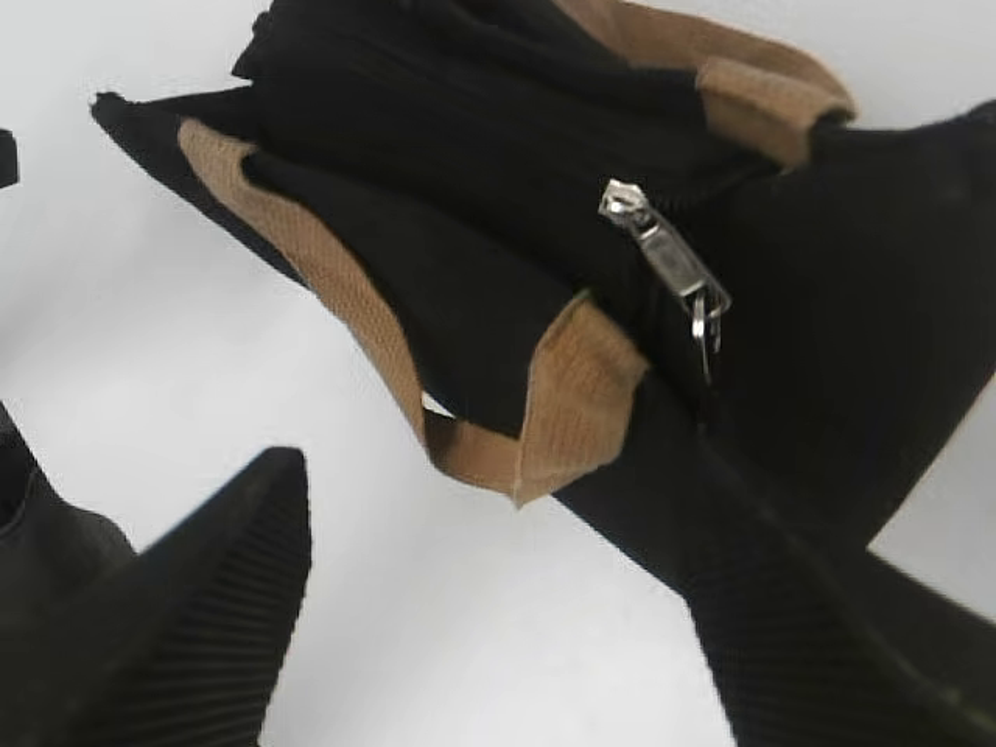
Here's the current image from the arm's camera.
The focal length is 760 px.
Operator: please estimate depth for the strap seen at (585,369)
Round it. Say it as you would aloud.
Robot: Seventeen centimetres.
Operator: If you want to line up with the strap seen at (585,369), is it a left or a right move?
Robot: Right.
